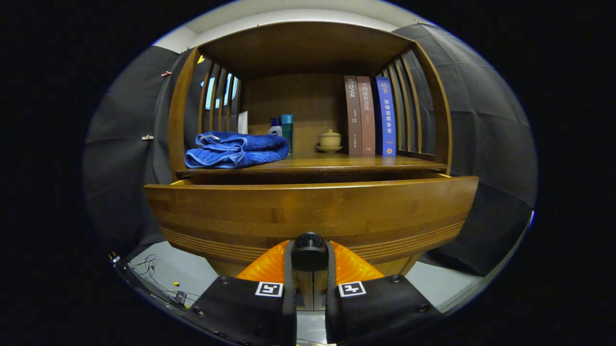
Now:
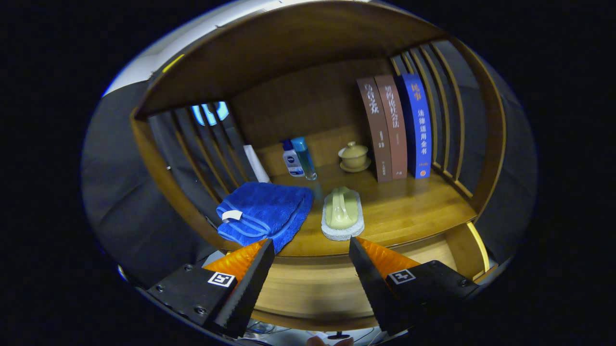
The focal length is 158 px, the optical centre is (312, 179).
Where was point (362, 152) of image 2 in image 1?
[337, 134]
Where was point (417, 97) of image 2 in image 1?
[384, 91]
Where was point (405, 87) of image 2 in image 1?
[376, 83]
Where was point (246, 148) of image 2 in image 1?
[241, 115]
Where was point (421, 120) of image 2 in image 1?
[387, 106]
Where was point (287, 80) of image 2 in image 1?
[293, 79]
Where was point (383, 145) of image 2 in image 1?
[356, 121]
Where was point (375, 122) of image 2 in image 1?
[351, 104]
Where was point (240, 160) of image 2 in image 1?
[231, 126]
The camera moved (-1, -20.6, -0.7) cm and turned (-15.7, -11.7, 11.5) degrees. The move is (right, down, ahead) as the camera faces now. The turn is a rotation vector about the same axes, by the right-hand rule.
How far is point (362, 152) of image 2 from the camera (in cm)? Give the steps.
Same point in image 1: (337, 134)
Lens distortion: too large to triangulate
Estimated depth ≈ 37.6 cm
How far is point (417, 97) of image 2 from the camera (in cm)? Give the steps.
Same point in image 1: (384, 91)
Lens distortion: too large to triangulate
Estimated depth ≈ 20.1 cm
